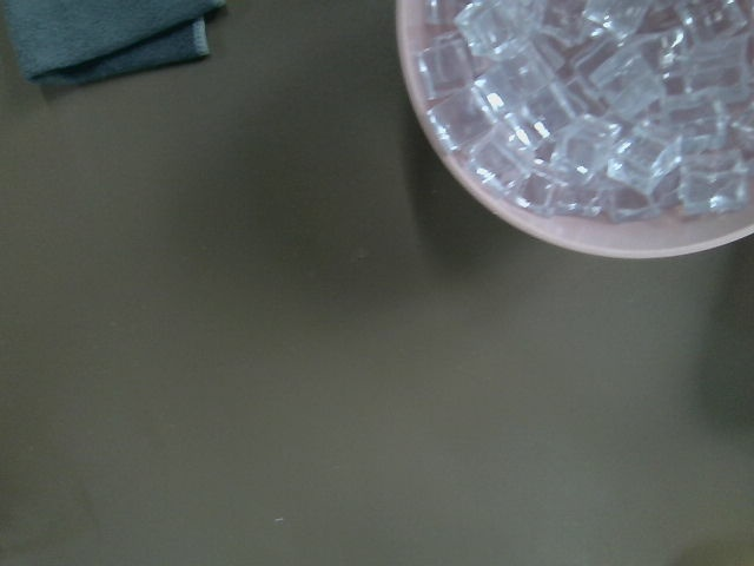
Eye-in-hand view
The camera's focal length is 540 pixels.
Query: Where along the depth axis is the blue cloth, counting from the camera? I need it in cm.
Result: 32.3 cm.
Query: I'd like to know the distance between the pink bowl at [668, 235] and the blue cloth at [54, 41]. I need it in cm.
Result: 35.3 cm.
